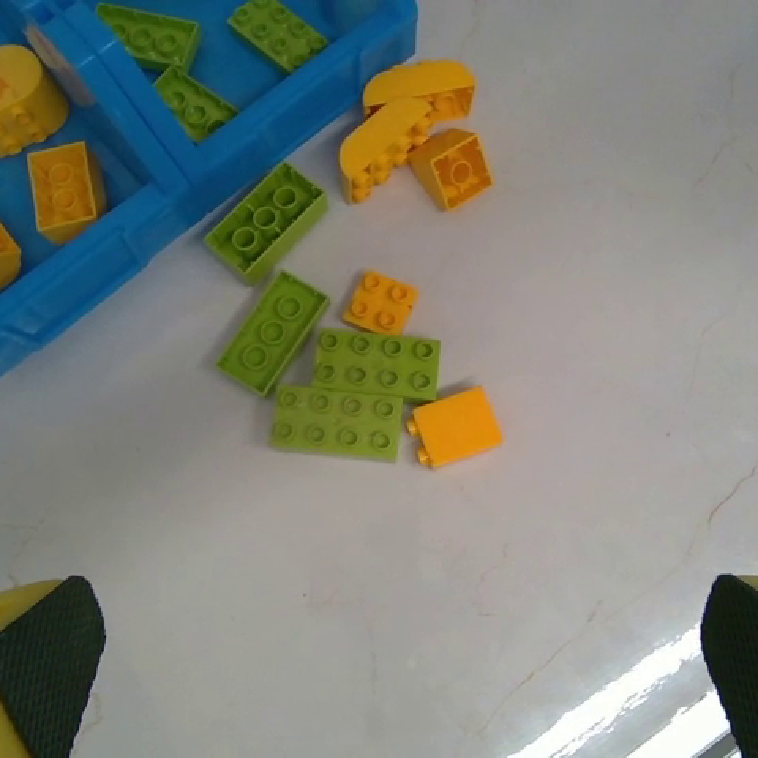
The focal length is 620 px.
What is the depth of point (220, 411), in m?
0.329
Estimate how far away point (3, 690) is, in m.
0.073
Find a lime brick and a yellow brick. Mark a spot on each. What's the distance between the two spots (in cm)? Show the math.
Lime brick: pixel (285, 206), depth ≈ 34.8 cm
Yellow brick: pixel (67, 182), depth ≈ 33.5 cm
Difference across the image ≈ 11.7 cm
Depth difference = 34.8 − 33.5 = 1.3 cm
Straight-line distance = √(difference across the image² + depth difference²) = √(11.7² + 1.3²) = 11.8 cm
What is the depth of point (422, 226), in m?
0.355
